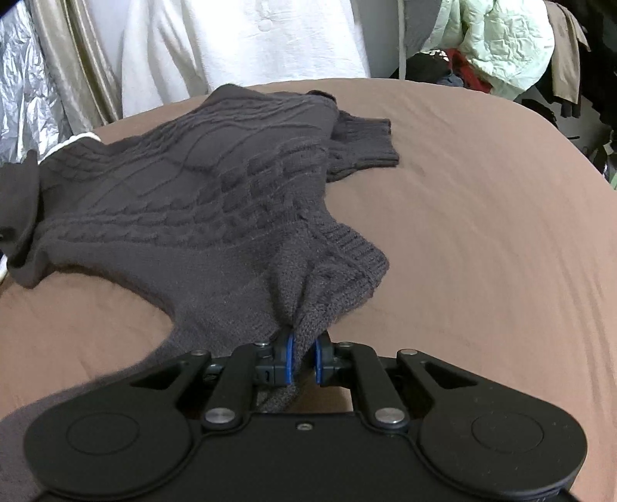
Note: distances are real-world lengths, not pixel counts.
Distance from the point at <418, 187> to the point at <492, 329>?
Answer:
137 millimetres.
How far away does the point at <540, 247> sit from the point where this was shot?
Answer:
174 millimetres.
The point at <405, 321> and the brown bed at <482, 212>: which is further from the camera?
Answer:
The brown bed at <482, 212>.
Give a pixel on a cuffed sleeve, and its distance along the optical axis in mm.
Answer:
<366, 146>, 263 millimetres
